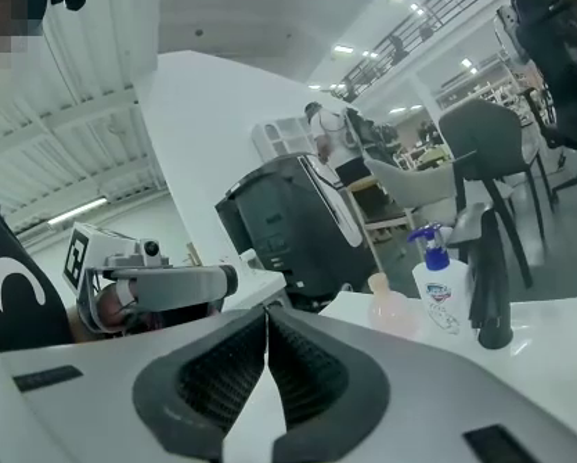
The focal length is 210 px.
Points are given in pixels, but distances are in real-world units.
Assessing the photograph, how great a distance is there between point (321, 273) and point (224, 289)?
1216 millimetres

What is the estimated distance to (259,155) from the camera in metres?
2.70

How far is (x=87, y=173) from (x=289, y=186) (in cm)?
329.1

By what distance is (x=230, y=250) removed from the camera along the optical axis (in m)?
1.52

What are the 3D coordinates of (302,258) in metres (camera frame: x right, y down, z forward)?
(0.086, 0.168, 1.301)

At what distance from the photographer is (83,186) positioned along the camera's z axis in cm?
241.2

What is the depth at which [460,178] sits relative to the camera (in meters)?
0.61

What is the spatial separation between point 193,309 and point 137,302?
5.1 centimetres

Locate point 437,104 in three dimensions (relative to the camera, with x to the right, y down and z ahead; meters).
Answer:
(3.672, -2.877, 3.924)

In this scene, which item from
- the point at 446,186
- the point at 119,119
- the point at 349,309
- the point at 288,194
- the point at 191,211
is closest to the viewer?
the point at 349,309

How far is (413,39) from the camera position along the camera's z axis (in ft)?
11.69

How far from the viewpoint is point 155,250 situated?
8.40 inches

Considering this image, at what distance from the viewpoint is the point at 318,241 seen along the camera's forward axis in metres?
1.34

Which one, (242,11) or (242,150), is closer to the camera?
(242,150)

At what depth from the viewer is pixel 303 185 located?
1.34 m

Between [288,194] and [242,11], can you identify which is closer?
[288,194]

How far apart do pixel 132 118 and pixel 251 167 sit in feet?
5.54

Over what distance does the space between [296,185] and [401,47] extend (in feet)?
19.17

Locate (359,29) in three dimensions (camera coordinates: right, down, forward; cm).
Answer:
(231.0, -589.2, 445.6)

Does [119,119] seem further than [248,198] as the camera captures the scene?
Yes

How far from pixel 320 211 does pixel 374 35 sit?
6.55 meters

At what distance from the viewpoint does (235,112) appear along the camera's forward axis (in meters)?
2.54

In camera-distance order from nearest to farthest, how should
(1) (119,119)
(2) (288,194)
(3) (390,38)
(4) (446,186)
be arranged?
(4) (446,186)
(2) (288,194)
(1) (119,119)
(3) (390,38)
